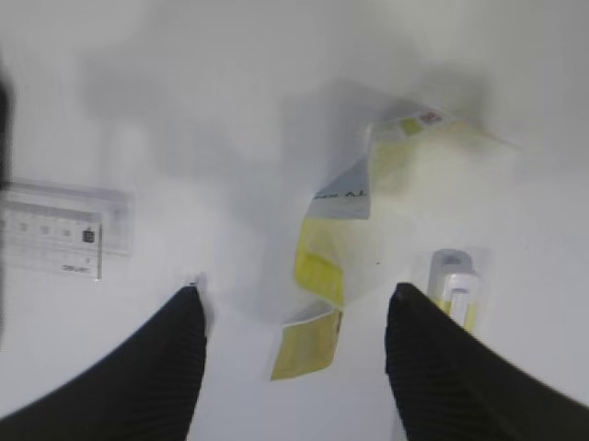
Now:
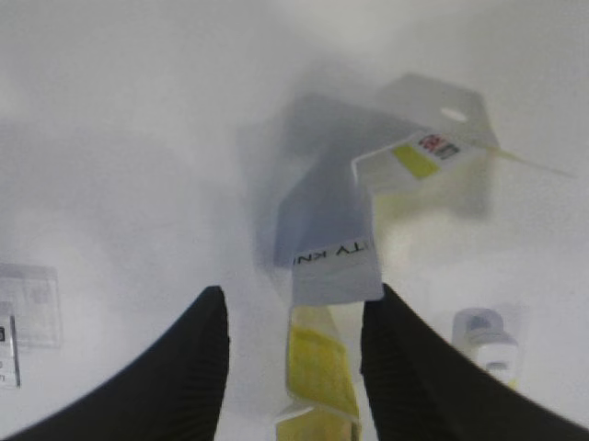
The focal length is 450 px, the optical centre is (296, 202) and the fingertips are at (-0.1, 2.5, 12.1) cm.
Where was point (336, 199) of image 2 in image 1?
[351, 154]
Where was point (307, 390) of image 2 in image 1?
[309, 285]
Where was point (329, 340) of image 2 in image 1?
[332, 264]
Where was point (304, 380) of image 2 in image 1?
[307, 278]
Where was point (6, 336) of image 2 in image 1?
[95, 239]
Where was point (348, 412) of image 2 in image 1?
[336, 303]
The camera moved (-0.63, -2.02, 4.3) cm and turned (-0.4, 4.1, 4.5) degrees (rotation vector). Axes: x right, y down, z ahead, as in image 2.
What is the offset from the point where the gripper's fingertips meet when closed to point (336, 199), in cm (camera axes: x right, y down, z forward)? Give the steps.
Match in image 1: (351, 154)
Lens distortion: small
With the camera's turn undone = (351, 154) rotated by (0.4, -4.1, -4.5) degrees = (315, 148)
Shift in y = 148 - 199 = -51 px
Pixels from centre = 148 - 202 = -54 px
Depth = (focal length · move down - pixels from centre · move ahead) / shift = (450 · (-2.02) - (-54) · 4.3) / (-51) = (-909 - (-232.2)) / (-51) = -676.8 / (-51) = 13.3 cm
Right of the camera = (x - centre x) · depth / focal length = (336 - 296) · 13.3 / 450 = 1.2 cm
Down from the camera = (y - centre y) · depth / focal length = (199 - 202) · 13.3 / 450 = -0.1 cm
Offset = (right, down, depth) - fingertips = (1.2, -0.1, 13.3) - (-0.1, 2.5, 12.1) = (1.3, -2.6, 1.2) cm
If I closed now, would that point be between the fingertips? no
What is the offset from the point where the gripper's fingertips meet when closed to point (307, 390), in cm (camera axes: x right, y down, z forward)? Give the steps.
Match in image 1: (309, 285)
Lens distortion: small
With the camera's turn undone = (309, 285) rotated by (0.4, -4.1, -4.5) degrees = (283, 282)
Shift in y = 282 - 390 = -108 px
Pixels from centre = 282 - 202 = 80 px
Depth = (focal length · move down - pixels from centre · move ahead) / shift = (450 · (-2.02) - 80 · 4.3) / (-108) = (-909 - 344) / (-108) = -1253 / (-108) = 11.6 cm
Right of the camera = (x - centre x) · depth / focal length = (307 - 296) · 11.6 / 450 = 0.3 cm
Down from the camera = (y - centre y) · depth / focal length = (390 - 202) · 11.6 / 450 = 4.8 cm
Offset = (right, down, depth) - fingertips = (0.3, 4.8, 11.6) - (-0.1, 2.5, 12.1) = (0.4, 2.3, -0.5) cm
If I closed now, would that point be between the fingertips? no
